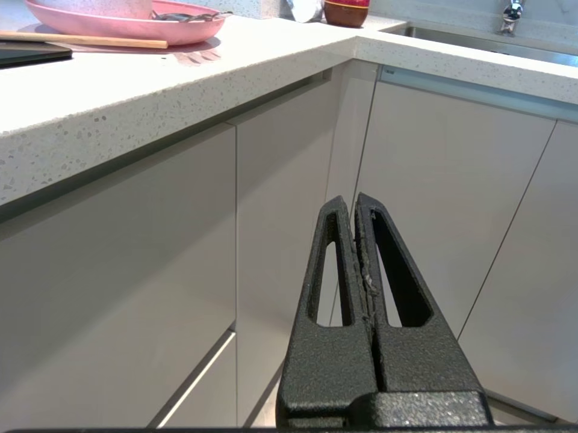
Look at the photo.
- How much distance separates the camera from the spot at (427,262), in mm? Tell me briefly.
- In camera coordinates, the spot at (427,262) has a depth of 856 mm.
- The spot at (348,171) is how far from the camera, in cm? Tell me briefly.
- The estimated depth of the spot at (348,171) from the camera is 84.3 cm.
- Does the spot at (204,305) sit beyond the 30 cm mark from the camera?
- Yep.
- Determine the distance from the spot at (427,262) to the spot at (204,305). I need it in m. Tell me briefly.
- The 3D distance between the spot at (427,262) and the spot at (204,305) comes to 0.532 m.
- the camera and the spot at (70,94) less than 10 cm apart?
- Nope.
